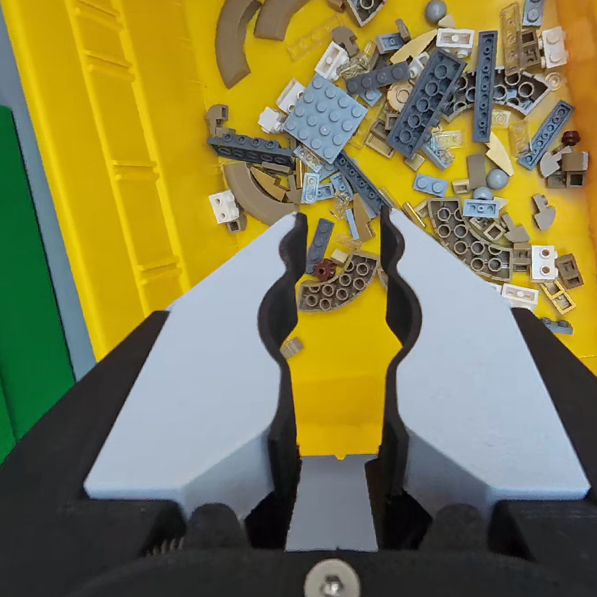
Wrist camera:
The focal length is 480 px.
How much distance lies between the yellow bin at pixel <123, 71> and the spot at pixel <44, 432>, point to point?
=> ~191 millimetres
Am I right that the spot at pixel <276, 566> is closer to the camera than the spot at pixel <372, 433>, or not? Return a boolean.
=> True
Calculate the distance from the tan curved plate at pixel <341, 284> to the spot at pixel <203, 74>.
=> ~140 millimetres
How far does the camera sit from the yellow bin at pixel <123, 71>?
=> ~217 millimetres
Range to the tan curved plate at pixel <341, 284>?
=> ~250 millimetres
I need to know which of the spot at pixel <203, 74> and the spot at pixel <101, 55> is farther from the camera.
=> The spot at pixel <203, 74>
